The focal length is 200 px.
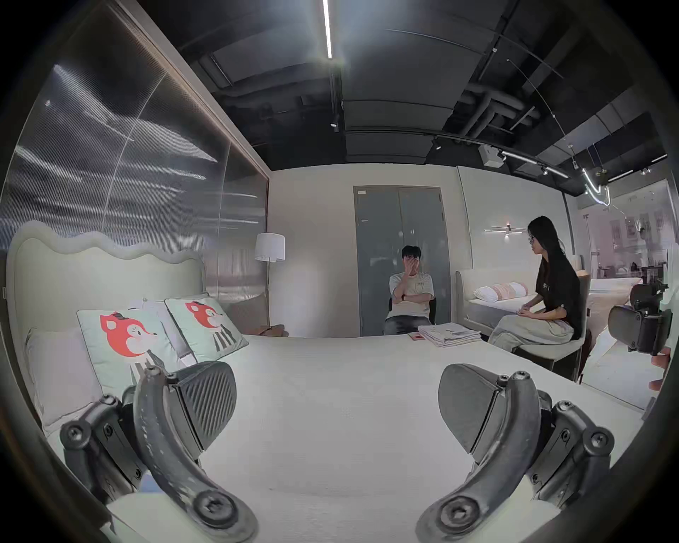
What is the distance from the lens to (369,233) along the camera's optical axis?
114.79 inches

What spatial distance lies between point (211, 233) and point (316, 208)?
1.699m

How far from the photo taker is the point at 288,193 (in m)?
3.011

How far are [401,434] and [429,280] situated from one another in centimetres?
169.2

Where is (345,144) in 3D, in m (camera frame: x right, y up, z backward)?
(0.076, 1.815, -2.515)

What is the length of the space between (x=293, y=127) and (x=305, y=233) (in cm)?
207.8

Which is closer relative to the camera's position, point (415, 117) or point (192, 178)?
point (192, 178)

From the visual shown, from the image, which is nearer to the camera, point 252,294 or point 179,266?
point 179,266

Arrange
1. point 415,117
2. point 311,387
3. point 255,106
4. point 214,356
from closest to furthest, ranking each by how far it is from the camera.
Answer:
point 311,387
point 214,356
point 415,117
point 255,106

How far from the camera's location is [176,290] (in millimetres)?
1083

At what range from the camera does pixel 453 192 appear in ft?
9.367

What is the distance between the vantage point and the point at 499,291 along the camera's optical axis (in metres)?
2.192

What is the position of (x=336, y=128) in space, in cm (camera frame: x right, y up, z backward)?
(-3.9, 174.0, -205.7)

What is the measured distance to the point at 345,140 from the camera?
2398mm

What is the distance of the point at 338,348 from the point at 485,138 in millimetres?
4587

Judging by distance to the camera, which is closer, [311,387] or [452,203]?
[311,387]

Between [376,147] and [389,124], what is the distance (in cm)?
52.6

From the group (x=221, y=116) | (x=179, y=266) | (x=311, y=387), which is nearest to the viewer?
(x=311, y=387)

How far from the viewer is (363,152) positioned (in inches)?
106.02

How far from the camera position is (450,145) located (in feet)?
9.517

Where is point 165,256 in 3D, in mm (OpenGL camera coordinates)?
(-1178, 103, -1019)

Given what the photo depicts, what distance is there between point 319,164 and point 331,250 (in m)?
1.459

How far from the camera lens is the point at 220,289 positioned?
1754 mm
